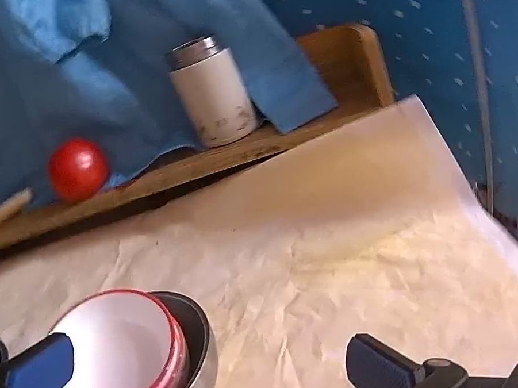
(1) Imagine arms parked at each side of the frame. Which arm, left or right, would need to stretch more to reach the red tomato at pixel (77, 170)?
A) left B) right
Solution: B
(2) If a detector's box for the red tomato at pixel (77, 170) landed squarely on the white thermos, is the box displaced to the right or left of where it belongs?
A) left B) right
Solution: B
